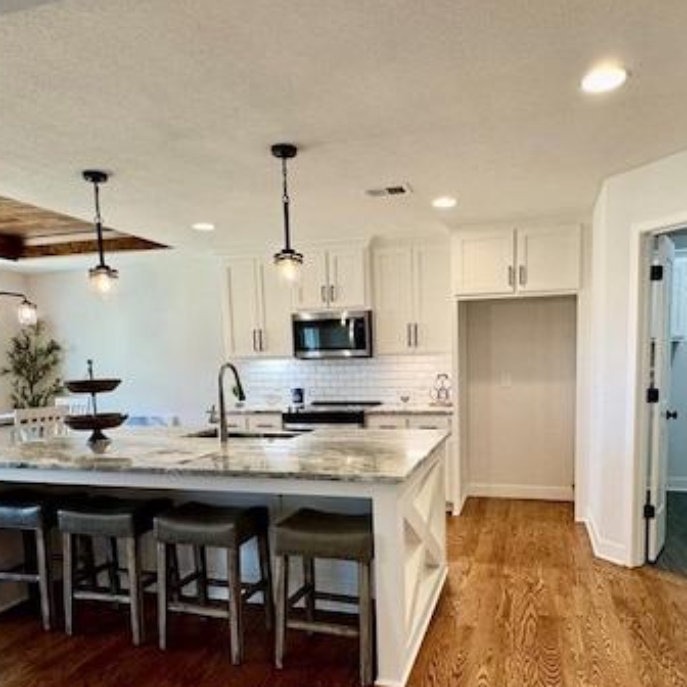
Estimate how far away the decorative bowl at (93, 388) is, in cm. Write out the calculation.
Endpoints: (64, 387), (118, 387)
Real size ~ 26.8 cm
Apparent size = 118 - 64 = 54 px
Focal length ~ 550 px
Depth = focal length * real size / apparent size = 550 * 26.8 / 54 = 273.0 cm
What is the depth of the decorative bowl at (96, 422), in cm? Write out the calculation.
Endpoints: (65, 423), (126, 420)
Real size ~ 31.7 cm
Apparent size = sqrt((126 - 65)**2 + (423 - 420)**2) = 61 px
Depth = focal length * real size / apparent size = 550 * 31.7 / 61 = 285.8 cm
